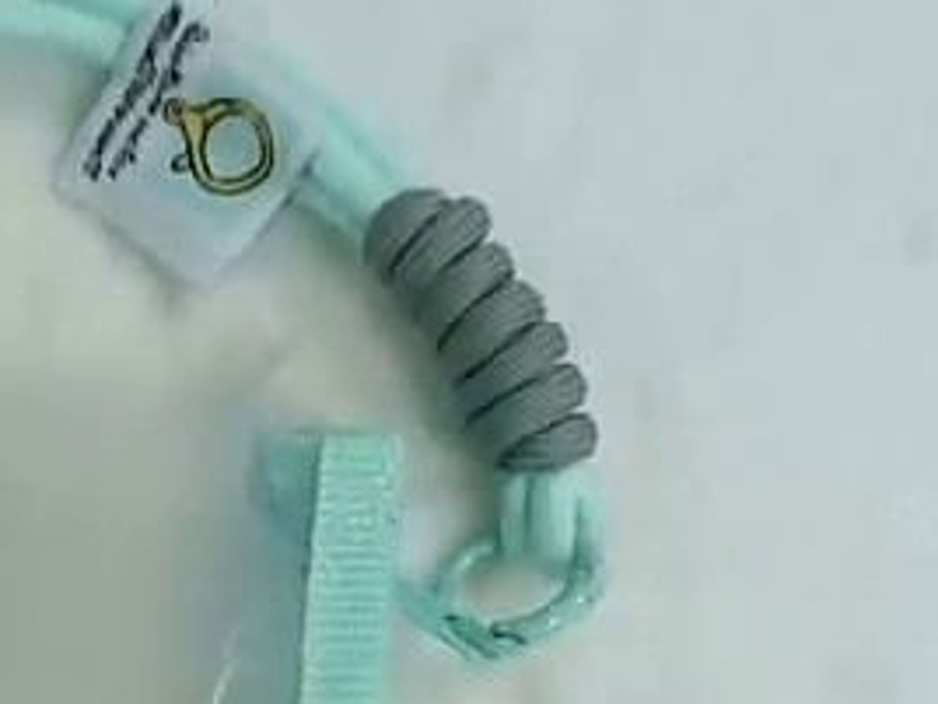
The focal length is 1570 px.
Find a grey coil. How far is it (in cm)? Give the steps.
Pixel: (516, 387)
Opposite edges: (405, 195), (566, 465)
Apparent size = sqrt((566 - 405)^2 + (465 - 195)^2) = 314 px
Actual size ≈ 4.3 cm
Depth = focal length * actual size / apparent size = 1570 * 4.3 / 314 = 21.5 cm
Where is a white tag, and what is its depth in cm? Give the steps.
Pixel: (197, 141)
Opposite edges: (126, 234), (255, 51)
Apparent size = sqrt((255 - 126)^2 + (234 - 51)^2) = 224 px
Actual size ≈ 3.2 cm
Depth = focal length * actual size / apparent size = 1570 * 3.2 / 224 = 22.4 cm
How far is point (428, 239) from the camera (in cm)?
21.2
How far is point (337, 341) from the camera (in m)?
0.221
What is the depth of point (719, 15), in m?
0.233
